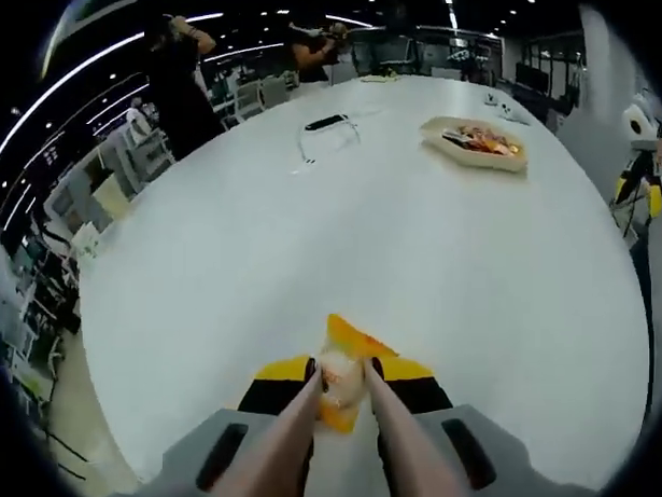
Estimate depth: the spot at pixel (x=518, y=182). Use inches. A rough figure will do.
about 10 inches
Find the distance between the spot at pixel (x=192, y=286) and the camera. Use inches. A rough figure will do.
about 9 inches
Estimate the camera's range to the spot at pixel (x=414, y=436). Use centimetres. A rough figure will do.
about 4 centimetres
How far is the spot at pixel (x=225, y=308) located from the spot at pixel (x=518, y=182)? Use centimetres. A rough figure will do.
about 41 centimetres
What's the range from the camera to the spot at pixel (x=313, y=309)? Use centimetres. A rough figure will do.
about 18 centimetres
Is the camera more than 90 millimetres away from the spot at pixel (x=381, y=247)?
yes
